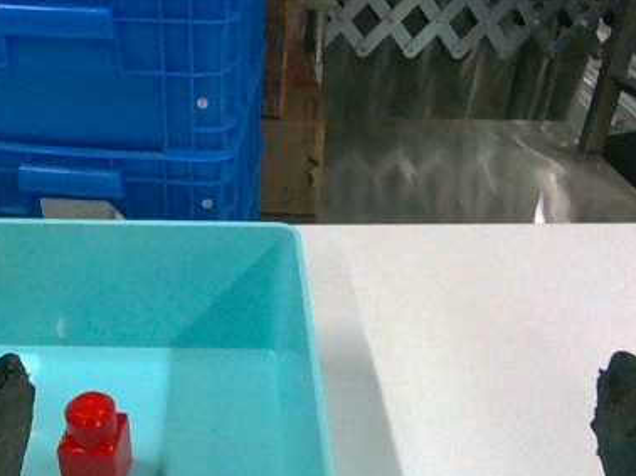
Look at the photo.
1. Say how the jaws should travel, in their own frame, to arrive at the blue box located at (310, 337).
Right 21mm, down 156mm, forward 182mm.
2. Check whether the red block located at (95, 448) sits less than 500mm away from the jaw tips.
Yes.
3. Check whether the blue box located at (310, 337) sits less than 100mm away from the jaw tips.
No.
